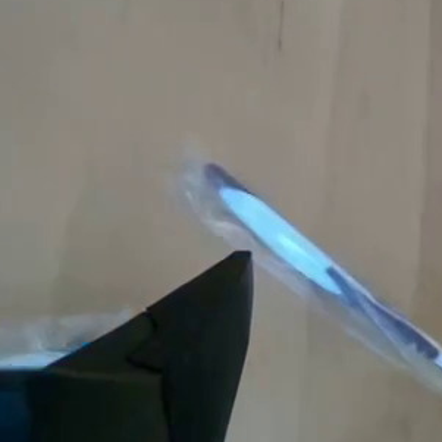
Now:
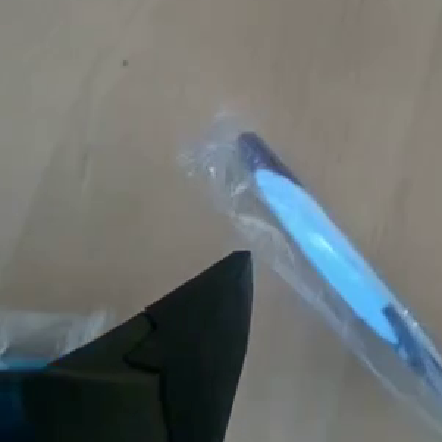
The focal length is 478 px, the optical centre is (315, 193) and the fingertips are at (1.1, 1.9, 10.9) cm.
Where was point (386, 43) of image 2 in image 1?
[300, 77]
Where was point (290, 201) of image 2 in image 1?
[248, 208]
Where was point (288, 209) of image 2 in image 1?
[248, 213]
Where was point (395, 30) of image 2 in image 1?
[305, 66]
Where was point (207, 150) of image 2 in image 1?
[183, 179]
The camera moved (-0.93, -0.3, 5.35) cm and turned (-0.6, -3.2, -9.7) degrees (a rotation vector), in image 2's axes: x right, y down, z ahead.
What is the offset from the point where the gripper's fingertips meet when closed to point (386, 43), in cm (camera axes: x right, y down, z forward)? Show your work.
Match in image 1: (300, 77)
Lens distortion: small
Without the rotation = (300, 77) rotated by (0.6, 3.2, 9.7) degrees = (347, 73)
Shift in x = 347 − 386 = -39 px
Pixels from centre = 347 − 315 = 32 px
Depth = (focal length × move right − pixels from centre × move ahead) / shift = (478 × (-0.93) − 32 × 5.35) / (-39) = (-444.54 − 171.2) / (-39) = -615.74 / (-39) = 15.8 cm
Right of the camera = (x − centre x) × depth / focal length = (386 − 315) × 15.8 / 478 = 2.3 cm
Down from the camera = (y − centre y) × depth / focal length = (43 − 193) × 15.8 / 478 = -5.0 cm
From the fingertips = (right, down, depth) − fingertips = (2.3, -5.0, 15.8) − (1.1, 1.9, 10.9) = (1.2, -6.9, 4.9) cm
Between the fingers? no
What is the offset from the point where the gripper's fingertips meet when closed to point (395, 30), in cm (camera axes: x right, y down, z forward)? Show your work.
Match in image 1: (305, 66)
Lens distortion: small
Without the rotation = (305, 66) rotated by (0.6, 3.2, 9.7) degrees = (354, 63)
Shift in x = 354 − 395 = -41 px
Pixels from centre = 354 − 315 = 39 px
Depth = (focal length × move right − pixels from centre × move ahead) / shift = (478 × (-0.93) − 39 × 5.35) / (-41) = (-444.54 − 208.65) / (-41) = -653.19 / (-41) = 15.9 cm
Right of the camera = (x − centre x) × depth / focal length = (395 − 315) × 15.9 / 478 = 2.7 cm
Down from the camera = (y − centre y) × depth / focal length = (30 − 193) × 15.9 / 478 = -5.4 cm
From the fingertips = (right, down, depth) − fingertips = (2.7, -5.4, 15.9) − (1.1, 1.9, 10.9) = (1.6, -7.3, 5.0) cm
Between the fingers? no
